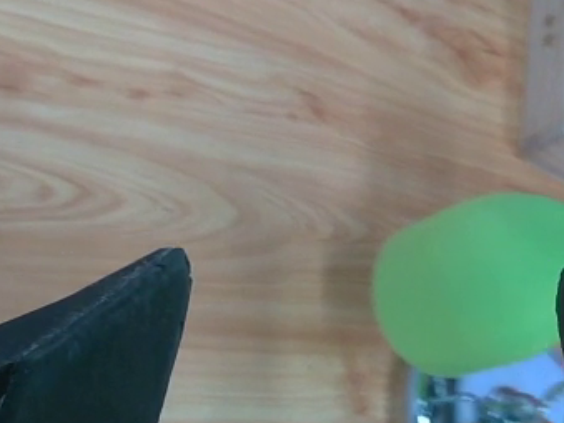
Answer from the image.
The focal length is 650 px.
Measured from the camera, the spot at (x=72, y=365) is 99 millimetres away.
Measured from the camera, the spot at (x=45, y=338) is 96 millimetres away.
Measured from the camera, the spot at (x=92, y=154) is 360 millimetres away.
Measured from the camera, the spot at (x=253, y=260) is 381 millimetres away.
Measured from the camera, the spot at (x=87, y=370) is 104 millimetres away.
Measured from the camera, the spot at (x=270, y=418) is 357 millimetres away.
